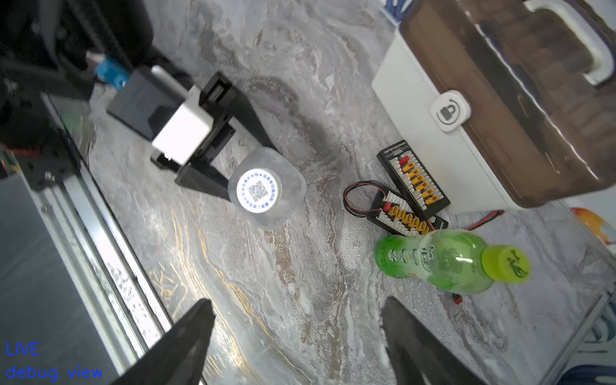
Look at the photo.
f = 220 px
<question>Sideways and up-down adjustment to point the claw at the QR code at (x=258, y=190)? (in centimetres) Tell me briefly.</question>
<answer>You'd go 2.9 cm to the left and 2.0 cm up.</answer>
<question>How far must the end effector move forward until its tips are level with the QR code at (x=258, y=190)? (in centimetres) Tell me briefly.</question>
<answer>7.2 cm or so.</answer>
